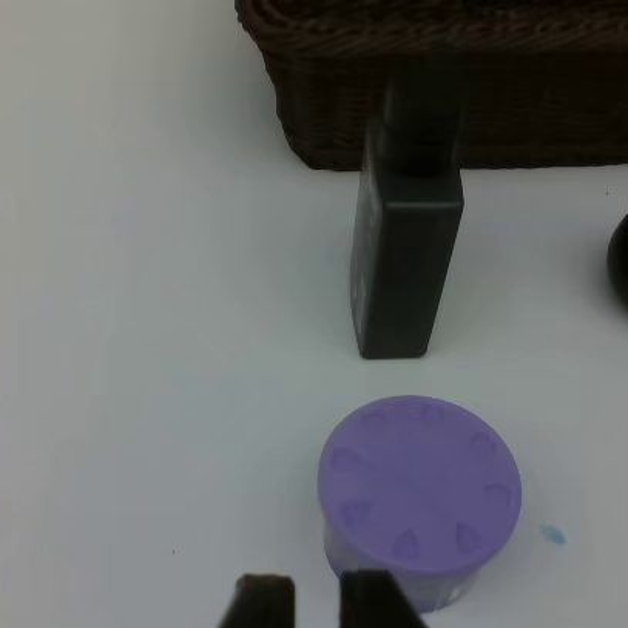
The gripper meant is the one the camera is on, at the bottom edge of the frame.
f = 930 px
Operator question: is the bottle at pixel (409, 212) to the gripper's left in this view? no
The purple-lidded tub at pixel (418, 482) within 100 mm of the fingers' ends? no
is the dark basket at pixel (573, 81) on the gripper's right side yes
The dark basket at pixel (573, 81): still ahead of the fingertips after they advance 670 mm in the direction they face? no
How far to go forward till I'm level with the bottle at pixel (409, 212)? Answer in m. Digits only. 0.262
